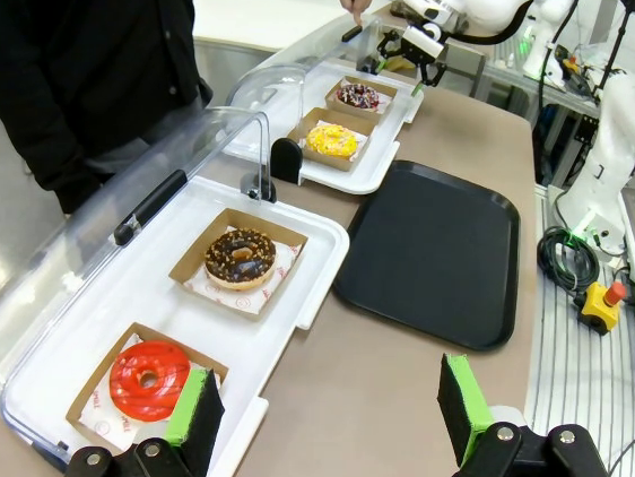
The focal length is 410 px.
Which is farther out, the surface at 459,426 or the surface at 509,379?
surface at 509,379
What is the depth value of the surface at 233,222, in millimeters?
580
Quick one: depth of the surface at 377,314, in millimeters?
513
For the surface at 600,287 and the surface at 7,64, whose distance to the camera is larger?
surface at 600,287
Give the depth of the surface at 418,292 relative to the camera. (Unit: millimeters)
550
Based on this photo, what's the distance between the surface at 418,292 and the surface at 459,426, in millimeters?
445
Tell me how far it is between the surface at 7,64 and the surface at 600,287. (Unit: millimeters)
1090
